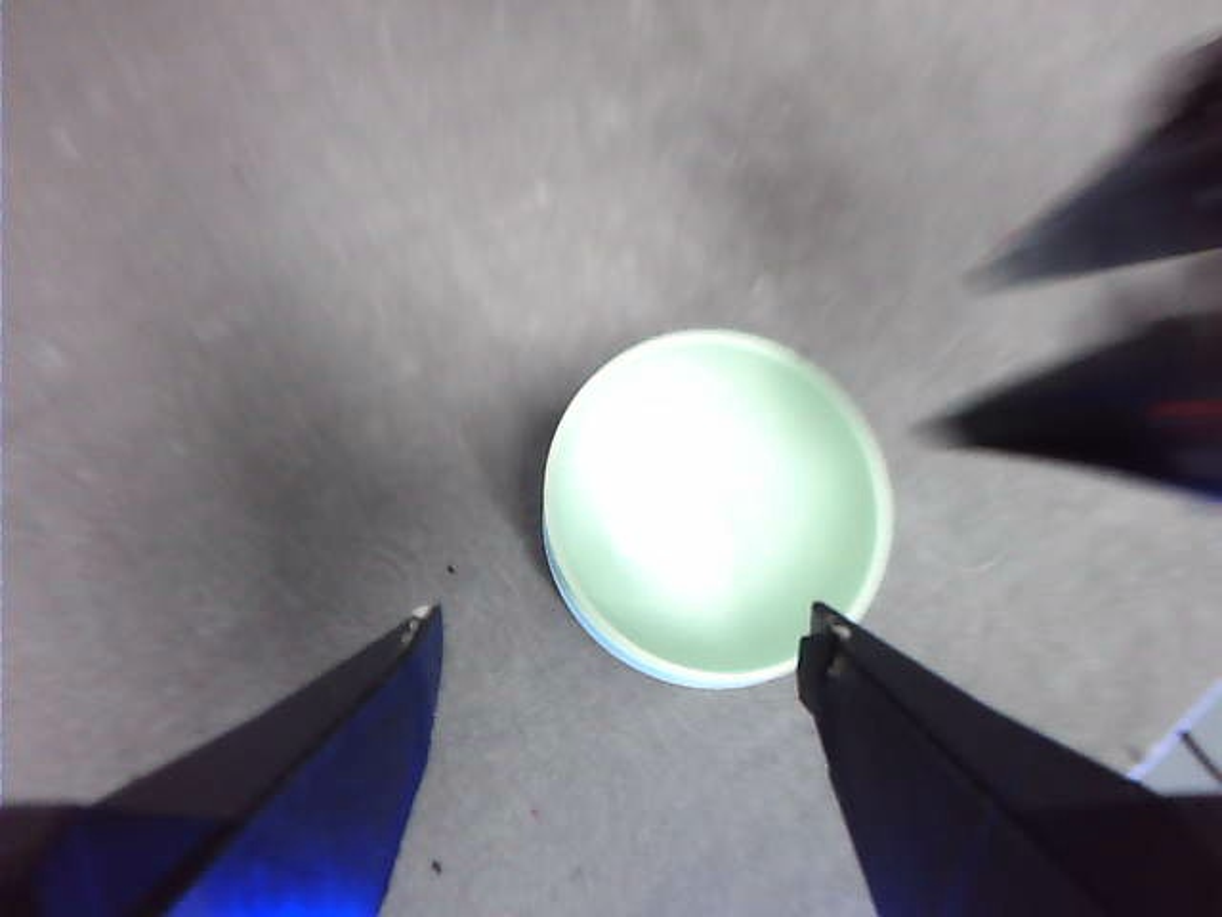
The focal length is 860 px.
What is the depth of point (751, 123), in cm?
53.0
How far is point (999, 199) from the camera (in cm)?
53.4
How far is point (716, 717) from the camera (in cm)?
38.8
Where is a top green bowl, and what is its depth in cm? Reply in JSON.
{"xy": [718, 491], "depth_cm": 41.2}
